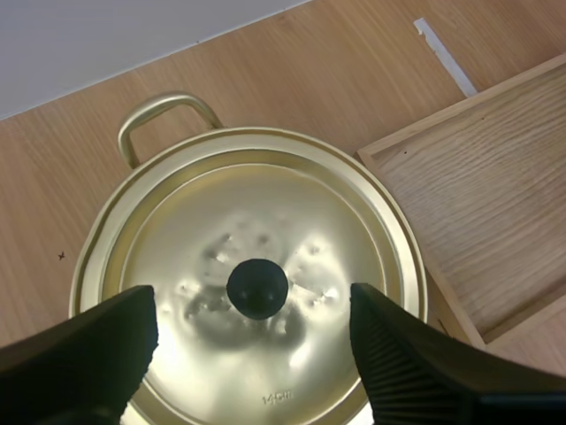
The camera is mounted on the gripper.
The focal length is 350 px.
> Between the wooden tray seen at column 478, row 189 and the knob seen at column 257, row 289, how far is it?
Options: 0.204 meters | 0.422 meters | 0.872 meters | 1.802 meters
0.204 meters
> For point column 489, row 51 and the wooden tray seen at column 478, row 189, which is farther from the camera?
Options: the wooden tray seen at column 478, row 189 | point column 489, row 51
point column 489, row 51
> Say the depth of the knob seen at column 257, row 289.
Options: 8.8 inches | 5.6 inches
5.6 inches
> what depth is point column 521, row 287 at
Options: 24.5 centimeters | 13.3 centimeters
24.5 centimeters
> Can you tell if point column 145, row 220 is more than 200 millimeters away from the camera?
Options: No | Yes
No
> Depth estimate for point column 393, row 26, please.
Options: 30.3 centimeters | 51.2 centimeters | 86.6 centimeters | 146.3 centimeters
30.3 centimeters
